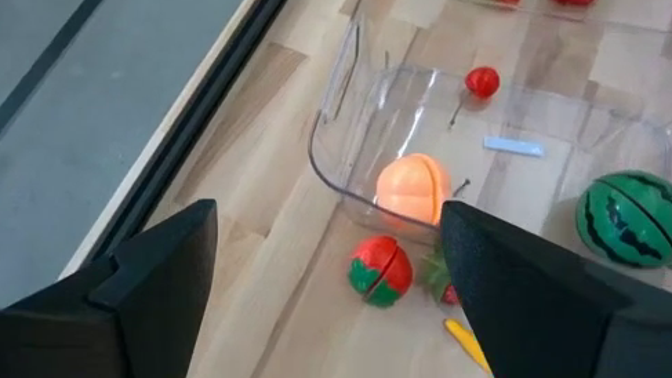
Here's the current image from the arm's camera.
How far left/right must the TCP travel to sit in line with the watermelon at 636,220? No need to be exact.
Right 8 in.
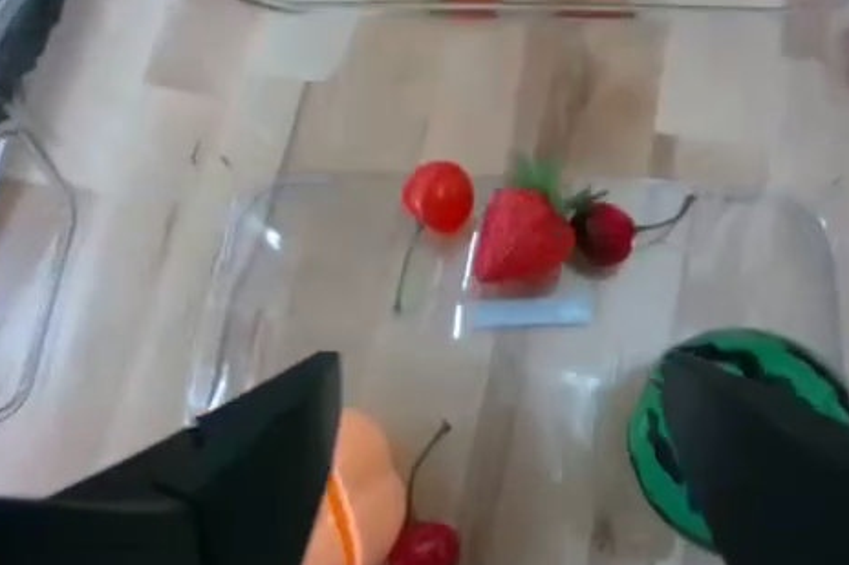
How far left/right must the TCP travel to sit in line with the dark green striped melon? No need to be exact.
Right 3 in.
